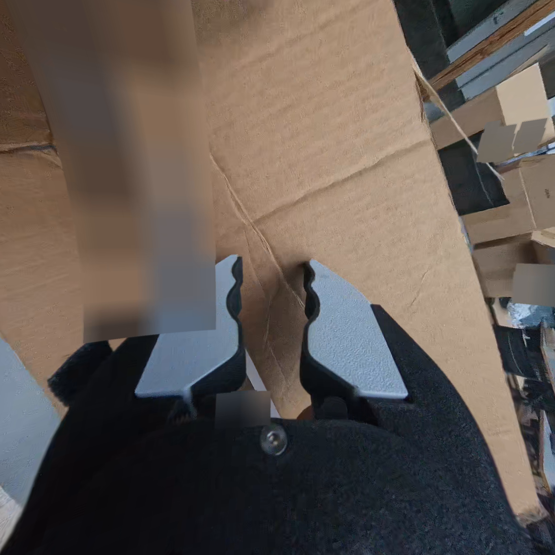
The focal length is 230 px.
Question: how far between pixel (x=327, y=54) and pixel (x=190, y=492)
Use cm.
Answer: 17.8 centimetres

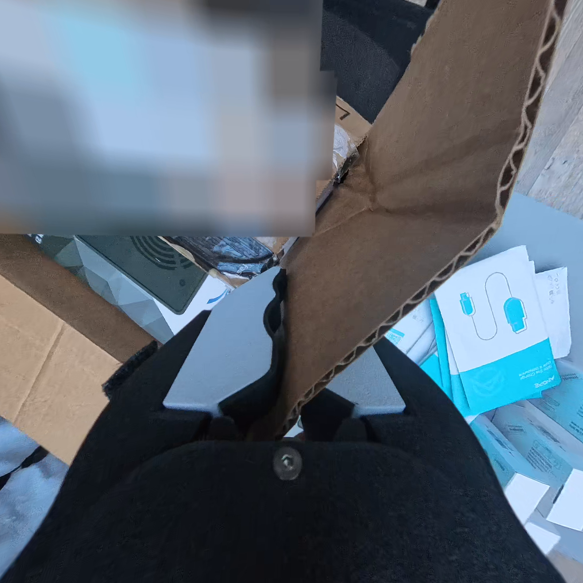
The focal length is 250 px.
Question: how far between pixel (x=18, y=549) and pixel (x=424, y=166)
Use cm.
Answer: 88.1 centimetres

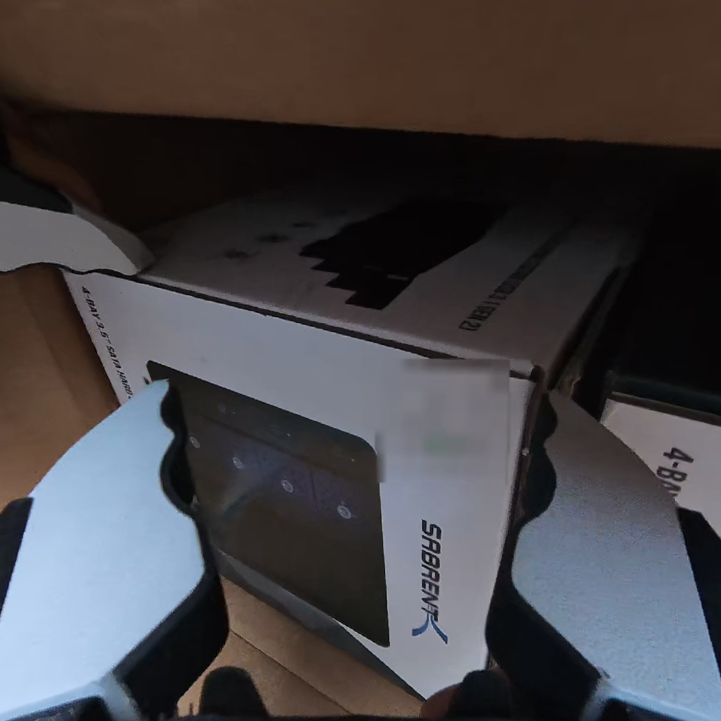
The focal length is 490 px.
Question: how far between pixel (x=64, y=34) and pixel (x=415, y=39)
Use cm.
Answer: 9.6 centimetres

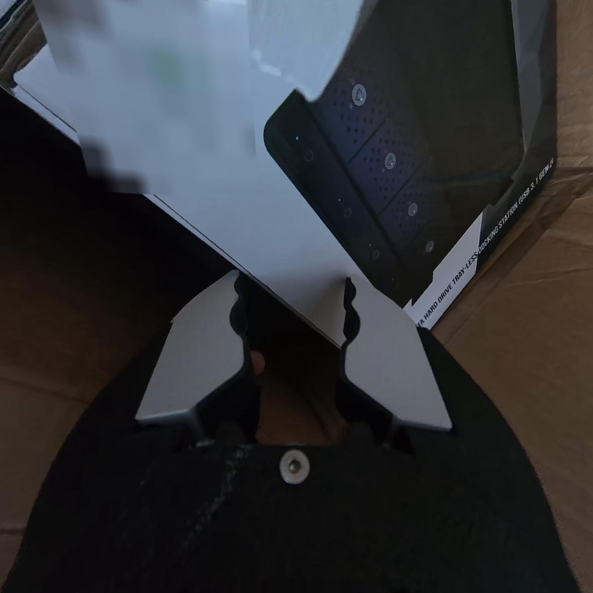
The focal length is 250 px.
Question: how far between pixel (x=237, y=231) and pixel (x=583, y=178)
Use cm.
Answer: 28.3 centimetres

